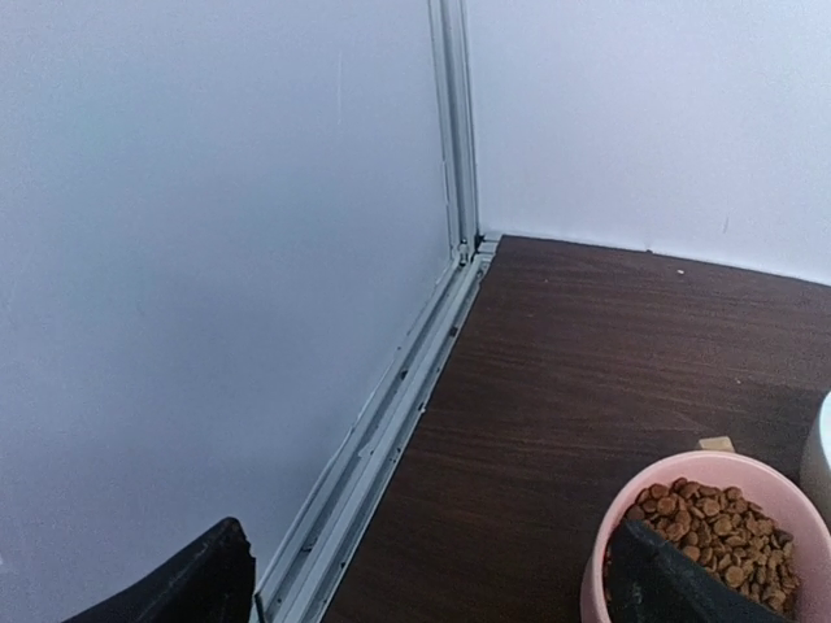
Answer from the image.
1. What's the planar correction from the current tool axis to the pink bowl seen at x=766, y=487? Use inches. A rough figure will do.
Move 7 in right and 2 in down.
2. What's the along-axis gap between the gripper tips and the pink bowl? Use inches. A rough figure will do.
That'd be 2 in.
